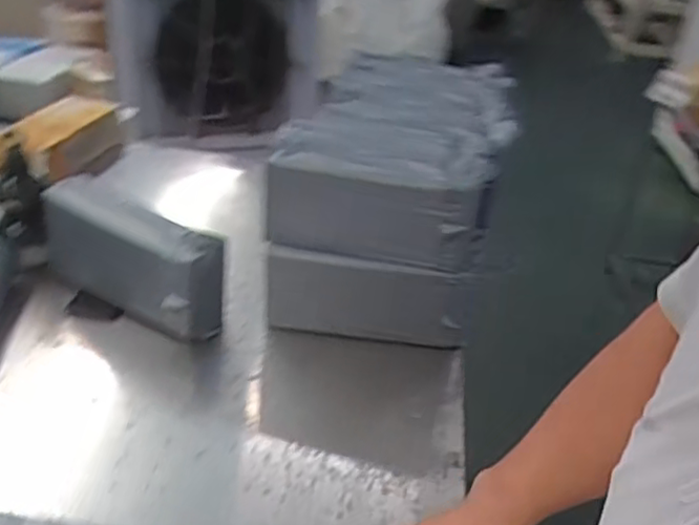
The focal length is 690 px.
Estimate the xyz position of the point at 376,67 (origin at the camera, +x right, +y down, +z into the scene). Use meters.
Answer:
(0.057, -0.411, 1.459)

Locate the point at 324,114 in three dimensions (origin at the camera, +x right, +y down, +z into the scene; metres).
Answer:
(-0.042, -0.253, 1.183)

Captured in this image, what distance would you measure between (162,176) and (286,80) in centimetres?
97.6

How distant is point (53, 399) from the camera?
897mm

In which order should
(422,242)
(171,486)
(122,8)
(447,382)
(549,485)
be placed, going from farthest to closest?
(122,8) > (447,382) > (422,242) > (171,486) > (549,485)

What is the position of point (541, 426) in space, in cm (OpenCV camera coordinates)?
(15.6, 13.4, 56.3)

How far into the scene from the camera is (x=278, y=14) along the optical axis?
2788mm

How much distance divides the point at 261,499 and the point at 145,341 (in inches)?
15.78

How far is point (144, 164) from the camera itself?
176.2 cm

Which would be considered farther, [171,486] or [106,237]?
[106,237]

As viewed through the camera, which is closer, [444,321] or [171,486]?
[171,486]

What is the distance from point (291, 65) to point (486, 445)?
58.32 inches

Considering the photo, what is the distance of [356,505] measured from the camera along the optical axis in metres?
0.787

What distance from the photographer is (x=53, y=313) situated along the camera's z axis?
116.7 centimetres

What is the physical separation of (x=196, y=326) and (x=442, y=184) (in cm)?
41.4

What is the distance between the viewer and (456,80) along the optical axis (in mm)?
1478

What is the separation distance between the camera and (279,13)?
2.785 meters

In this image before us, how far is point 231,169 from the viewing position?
1766 millimetres

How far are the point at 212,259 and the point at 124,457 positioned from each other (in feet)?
0.981

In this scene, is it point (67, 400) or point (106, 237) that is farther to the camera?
point (106, 237)

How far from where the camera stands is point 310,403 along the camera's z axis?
110.2 cm

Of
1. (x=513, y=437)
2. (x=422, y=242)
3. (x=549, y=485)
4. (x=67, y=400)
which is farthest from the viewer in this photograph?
(x=513, y=437)
